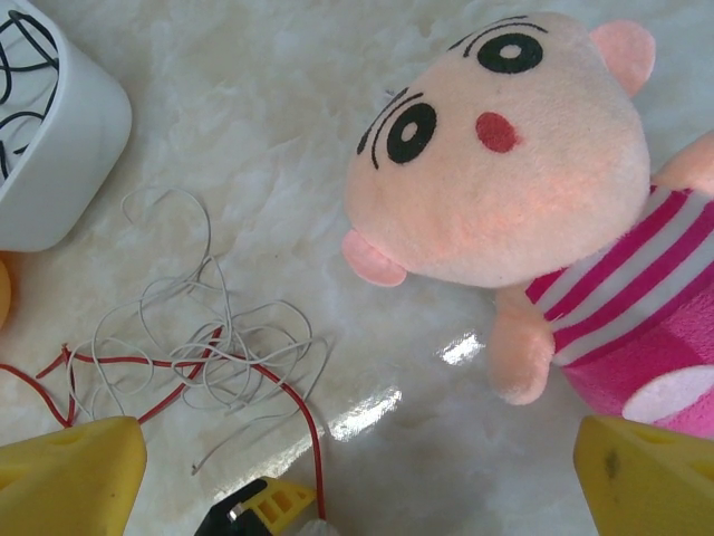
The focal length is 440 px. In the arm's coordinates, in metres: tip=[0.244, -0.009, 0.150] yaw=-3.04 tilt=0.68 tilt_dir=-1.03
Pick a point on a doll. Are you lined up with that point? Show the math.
Doll: pixel (502, 168)
Where the gripper would land if it went straight down: (448, 380)
Error right in the image ≈ 0.033 m
Error up in the image ≈ 0.074 m
Image right, in the arm's axes = (cos(yaw), sin(yaw)) = (cos(-3.04), sin(-3.04)) = (-0.995, -0.101)
Image up, in the arm's axes = (-sin(yaw), cos(yaw)) = (0.101, -0.995)
Move = error right × image right + error up × image up = 0.033 × (-0.995, -0.101) + 0.074 × (0.101, -0.995) = (-0.025, -0.077) m
Target = tip + move = (0.244, -0.009) + (-0.025, -0.077) = (0.219, -0.086) m
Length of the move = √((-0.025)² + (-0.077)²) = 0.081 m
Lined up (within 0.02 m)? 0.081 ≥ 0.02, so no
